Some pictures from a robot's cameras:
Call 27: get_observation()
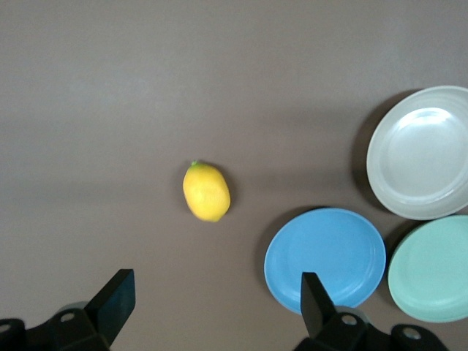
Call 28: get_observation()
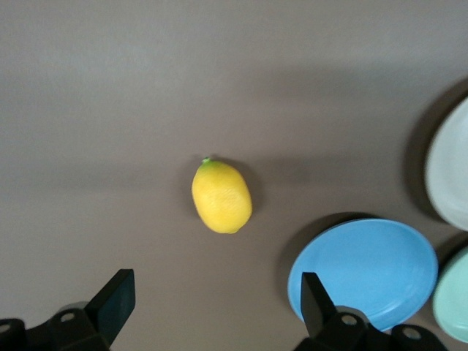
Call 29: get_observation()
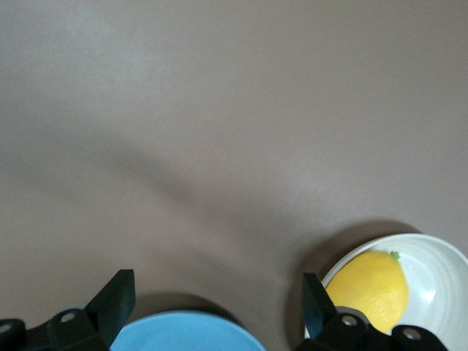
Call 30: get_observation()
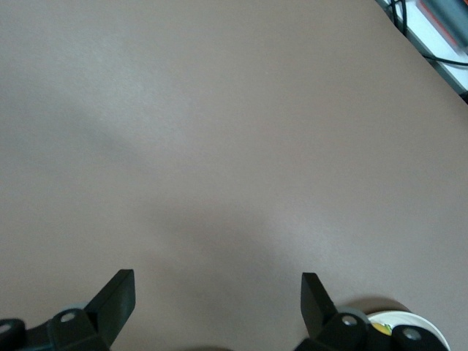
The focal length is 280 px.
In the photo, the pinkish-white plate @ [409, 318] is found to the right of the gripper.
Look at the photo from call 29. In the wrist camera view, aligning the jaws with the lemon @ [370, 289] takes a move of 127 millimetres to the right and 41 millimetres down.
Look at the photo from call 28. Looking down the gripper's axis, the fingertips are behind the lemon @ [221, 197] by 147 millimetres.
